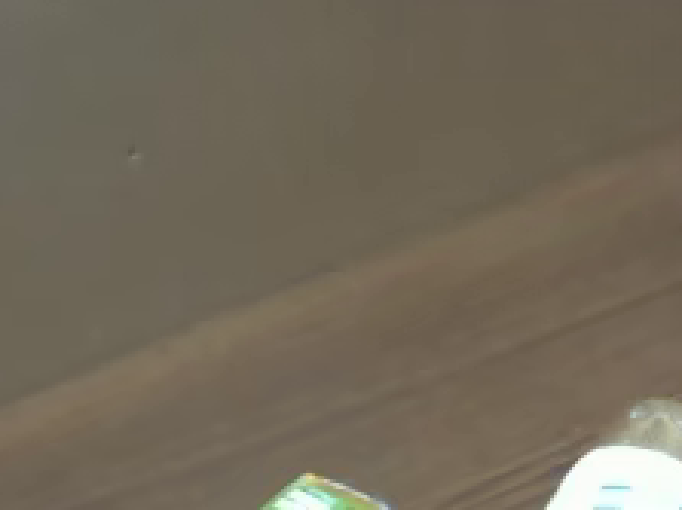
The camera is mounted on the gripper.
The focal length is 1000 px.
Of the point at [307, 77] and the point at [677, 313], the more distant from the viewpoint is the point at [307, 77].
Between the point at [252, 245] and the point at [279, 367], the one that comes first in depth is the point at [279, 367].
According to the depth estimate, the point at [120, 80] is 59 cm from the camera.
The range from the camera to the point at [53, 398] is 61 cm.
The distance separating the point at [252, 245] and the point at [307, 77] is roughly 11 cm.
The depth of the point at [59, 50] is 57 cm.
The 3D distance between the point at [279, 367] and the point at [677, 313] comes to 20 cm.
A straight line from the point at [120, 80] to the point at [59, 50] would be 4 cm long.
